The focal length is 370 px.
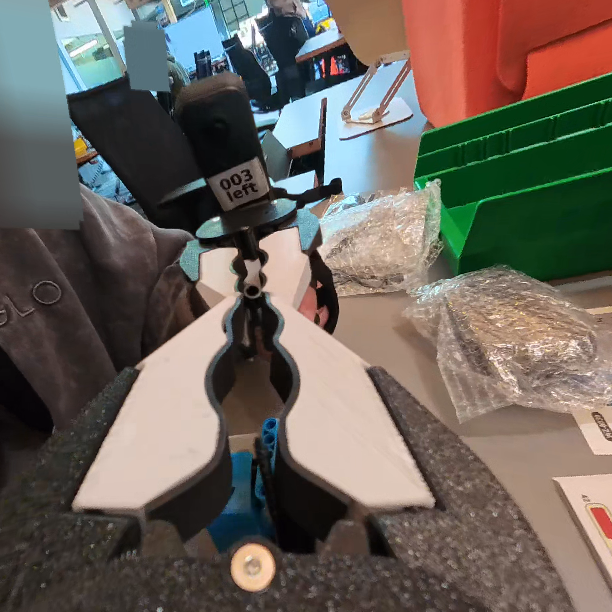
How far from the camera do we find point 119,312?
1.192ft

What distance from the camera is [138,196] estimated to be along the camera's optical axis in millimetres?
1048

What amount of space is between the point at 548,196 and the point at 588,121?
0.235 m

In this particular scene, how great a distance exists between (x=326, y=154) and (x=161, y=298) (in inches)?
25.35

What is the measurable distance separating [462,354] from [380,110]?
793 millimetres

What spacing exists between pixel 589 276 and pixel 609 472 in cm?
19.5

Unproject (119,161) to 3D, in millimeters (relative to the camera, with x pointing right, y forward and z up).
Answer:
(-546, 1026, 416)

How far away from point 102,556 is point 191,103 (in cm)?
23.4

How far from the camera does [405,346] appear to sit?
1.153 ft

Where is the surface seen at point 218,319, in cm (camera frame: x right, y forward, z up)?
(-2.8, 11.2, -0.4)

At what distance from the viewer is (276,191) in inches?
27.90

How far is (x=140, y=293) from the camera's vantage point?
0.374 metres

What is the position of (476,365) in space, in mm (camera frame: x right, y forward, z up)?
(117, 275, -44)

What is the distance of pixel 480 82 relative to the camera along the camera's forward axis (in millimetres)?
494

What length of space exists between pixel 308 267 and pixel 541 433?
0.647 ft

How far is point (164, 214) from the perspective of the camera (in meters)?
1.029

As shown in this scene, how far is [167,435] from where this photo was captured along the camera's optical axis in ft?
0.233

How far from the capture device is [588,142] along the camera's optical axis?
48.1 cm
